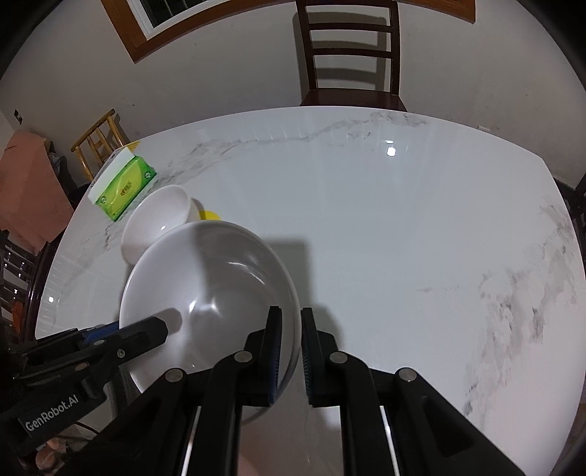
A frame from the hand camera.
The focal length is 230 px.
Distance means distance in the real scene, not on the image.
* **Distance (the point at (256,108), the point at (341,90)):** 44.0 centimetres.
* **the point at (384,123) depth estimate:** 32.2 centimetres.
* **camera range gap the point at (405,200) over the point at (128,285):** 13.1 centimetres.
* **the point at (341,90) z-depth:** 67.2 centimetres.
